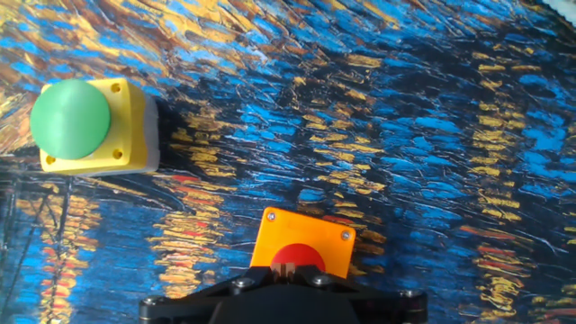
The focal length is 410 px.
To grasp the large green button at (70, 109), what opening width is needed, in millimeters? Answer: 59 mm
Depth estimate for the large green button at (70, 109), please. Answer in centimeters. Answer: 29.8 cm
